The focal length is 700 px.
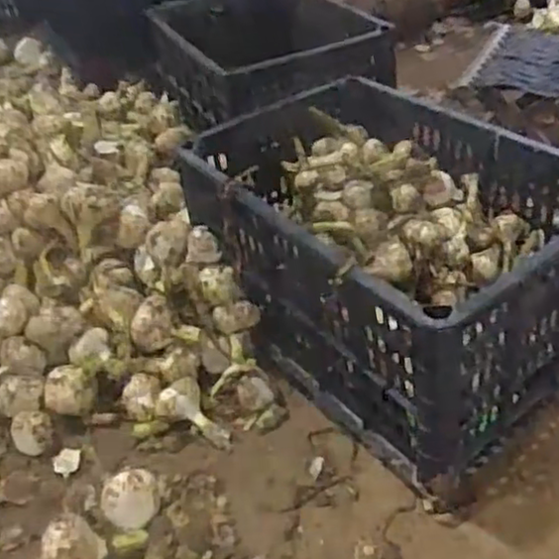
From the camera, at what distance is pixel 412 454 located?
2.255 ft

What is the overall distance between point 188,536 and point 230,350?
0.655ft

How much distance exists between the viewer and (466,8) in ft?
5.119

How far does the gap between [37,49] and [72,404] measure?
2.844 feet

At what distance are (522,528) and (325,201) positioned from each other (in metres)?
0.390

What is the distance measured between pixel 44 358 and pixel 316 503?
353 mm

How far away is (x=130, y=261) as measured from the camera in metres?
0.881

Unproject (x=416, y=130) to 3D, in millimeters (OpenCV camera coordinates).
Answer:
(170, -184, 839)

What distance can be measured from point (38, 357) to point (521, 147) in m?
0.593

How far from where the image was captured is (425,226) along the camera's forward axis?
729 millimetres

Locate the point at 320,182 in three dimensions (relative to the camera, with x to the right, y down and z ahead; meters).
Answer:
(0.049, -0.115, 0.817)

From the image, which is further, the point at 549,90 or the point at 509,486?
the point at 549,90

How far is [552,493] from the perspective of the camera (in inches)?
26.45

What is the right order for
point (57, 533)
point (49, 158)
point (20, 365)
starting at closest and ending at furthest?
point (57, 533) → point (20, 365) → point (49, 158)

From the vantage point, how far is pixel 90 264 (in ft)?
2.898

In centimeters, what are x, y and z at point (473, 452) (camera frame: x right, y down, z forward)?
(18.8, 16.7, 68.1)

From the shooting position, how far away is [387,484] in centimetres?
69.9

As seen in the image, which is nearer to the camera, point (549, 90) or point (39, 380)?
point (39, 380)

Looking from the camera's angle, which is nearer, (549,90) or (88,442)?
(88,442)

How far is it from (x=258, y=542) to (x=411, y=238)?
33.8 cm

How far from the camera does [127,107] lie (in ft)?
4.091

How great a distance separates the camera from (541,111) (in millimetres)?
975

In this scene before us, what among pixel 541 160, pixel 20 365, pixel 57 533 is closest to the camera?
pixel 57 533
